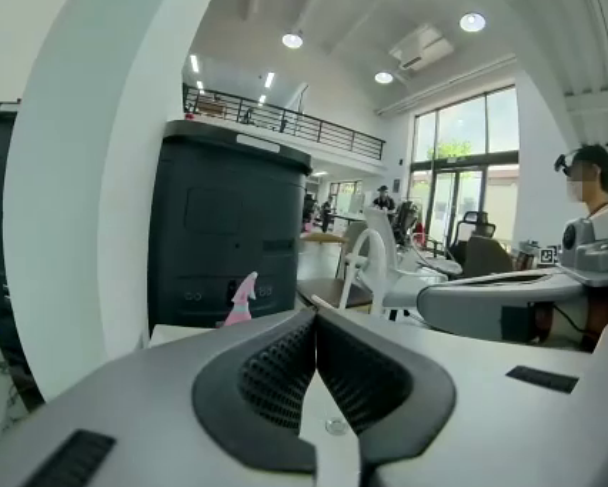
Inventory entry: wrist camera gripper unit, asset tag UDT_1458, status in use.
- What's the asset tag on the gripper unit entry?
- The asset tag is UDT_1458.
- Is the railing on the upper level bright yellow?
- No, it's black.
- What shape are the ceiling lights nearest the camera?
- They look round.
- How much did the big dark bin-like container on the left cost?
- I can't tell its price from the photo.
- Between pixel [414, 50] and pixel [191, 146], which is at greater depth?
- Pixel [414, 50].
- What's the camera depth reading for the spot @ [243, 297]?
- 47.4 centimetres.
